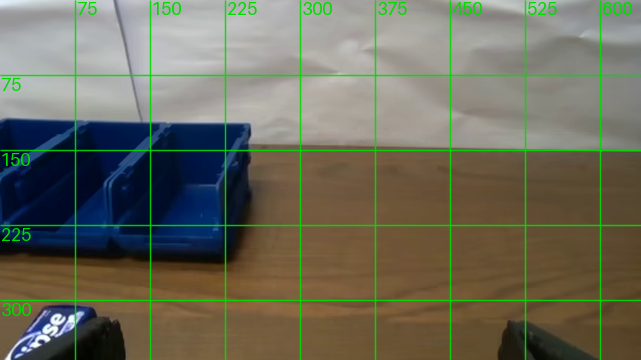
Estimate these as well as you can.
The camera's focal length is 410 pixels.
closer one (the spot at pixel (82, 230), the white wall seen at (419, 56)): the spot at pixel (82, 230)
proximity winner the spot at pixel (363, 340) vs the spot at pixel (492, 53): the spot at pixel (363, 340)
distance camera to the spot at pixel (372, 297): 34 centimeters
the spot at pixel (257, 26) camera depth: 54 centimeters
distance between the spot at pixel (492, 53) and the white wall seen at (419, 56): 10 centimeters
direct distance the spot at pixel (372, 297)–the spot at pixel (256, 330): 10 centimeters
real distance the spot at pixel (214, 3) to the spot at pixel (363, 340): 44 centimeters
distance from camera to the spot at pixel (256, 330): 31 centimeters
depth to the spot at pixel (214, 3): 52 centimeters
